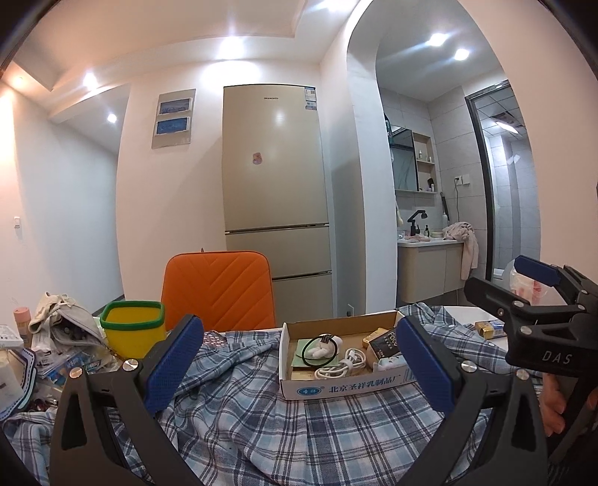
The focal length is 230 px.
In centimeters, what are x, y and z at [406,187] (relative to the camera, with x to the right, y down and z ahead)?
(95.1, -54.4, 180.7)

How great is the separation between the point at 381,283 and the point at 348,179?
705 millimetres

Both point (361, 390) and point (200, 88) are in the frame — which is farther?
point (200, 88)

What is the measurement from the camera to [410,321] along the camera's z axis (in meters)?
0.098

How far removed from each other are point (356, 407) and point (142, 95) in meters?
2.264

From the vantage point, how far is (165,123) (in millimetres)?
1340

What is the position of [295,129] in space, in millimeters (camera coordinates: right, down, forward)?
(-15, -626, 1081)

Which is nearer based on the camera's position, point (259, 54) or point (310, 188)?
point (310, 188)

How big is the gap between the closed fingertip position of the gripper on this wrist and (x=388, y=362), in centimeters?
22.1

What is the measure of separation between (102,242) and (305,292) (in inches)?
118.88

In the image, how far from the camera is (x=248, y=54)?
137.2 cm

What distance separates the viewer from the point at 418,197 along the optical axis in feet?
6.094

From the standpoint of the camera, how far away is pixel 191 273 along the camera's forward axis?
2.004ft

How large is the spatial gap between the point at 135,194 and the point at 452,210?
2.724 metres

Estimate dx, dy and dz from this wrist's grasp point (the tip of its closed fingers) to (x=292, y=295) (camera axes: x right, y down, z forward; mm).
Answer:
(-26, 194, 1009)

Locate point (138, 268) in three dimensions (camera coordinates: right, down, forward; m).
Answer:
(-1.177, 0.140, 1.396)

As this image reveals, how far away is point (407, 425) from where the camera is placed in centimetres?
18.8

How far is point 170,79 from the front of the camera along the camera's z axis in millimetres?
1293

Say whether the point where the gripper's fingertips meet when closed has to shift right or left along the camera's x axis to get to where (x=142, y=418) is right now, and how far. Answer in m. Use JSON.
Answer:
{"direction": "left", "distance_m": 0.045}

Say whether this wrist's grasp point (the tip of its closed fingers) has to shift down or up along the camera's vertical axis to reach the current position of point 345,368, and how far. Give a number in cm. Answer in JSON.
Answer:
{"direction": "down", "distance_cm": 13.2}

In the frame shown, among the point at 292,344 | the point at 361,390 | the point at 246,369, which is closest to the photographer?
the point at 361,390

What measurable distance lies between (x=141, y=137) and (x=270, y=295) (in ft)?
5.475

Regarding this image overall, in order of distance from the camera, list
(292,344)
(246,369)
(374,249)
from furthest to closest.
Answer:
(374,249), (292,344), (246,369)

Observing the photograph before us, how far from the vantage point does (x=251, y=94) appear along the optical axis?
1009mm

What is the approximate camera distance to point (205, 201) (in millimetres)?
1477

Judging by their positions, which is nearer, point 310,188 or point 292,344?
point 292,344

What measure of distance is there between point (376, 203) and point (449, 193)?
118.1 centimetres
